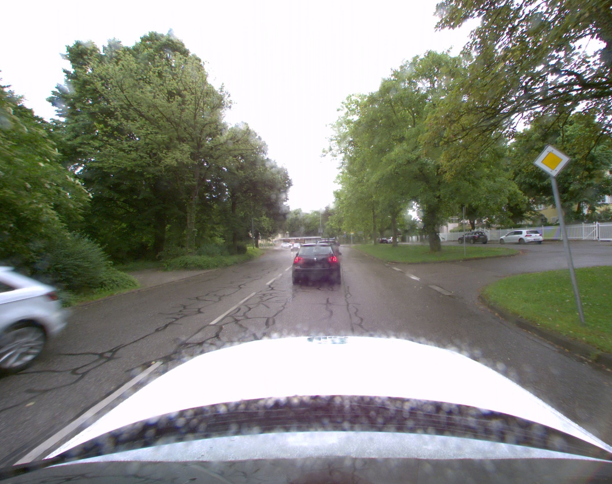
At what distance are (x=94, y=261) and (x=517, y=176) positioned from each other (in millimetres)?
36930

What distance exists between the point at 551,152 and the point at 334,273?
609cm

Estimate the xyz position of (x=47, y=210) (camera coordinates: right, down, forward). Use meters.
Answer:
(-6.06, -0.74, 6.51)

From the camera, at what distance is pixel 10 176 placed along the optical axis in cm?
593

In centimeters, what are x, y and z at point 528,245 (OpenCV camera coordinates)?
(1850, 27, 2003)

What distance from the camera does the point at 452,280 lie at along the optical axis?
340 inches

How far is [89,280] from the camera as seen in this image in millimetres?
4636

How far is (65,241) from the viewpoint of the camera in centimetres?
834

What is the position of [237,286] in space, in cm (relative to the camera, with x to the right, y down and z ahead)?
(-237, 153, 922)

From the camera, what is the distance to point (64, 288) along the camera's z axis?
13.6ft

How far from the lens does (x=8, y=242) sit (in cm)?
619

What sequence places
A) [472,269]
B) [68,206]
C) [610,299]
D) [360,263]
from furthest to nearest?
[360,263], [472,269], [68,206], [610,299]

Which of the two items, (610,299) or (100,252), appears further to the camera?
(100,252)

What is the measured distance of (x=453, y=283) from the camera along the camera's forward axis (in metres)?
8.19

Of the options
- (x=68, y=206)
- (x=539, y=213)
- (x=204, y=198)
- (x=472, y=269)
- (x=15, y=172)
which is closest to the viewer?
(x=15, y=172)

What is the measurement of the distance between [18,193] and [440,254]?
62.2 feet

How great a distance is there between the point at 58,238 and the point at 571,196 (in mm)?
36841

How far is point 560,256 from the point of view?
1154cm

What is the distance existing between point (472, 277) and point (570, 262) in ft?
16.7

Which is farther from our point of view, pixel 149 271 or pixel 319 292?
pixel 149 271

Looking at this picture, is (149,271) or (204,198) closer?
(149,271)

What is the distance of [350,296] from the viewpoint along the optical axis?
713 centimetres

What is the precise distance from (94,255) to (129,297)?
72.9 inches
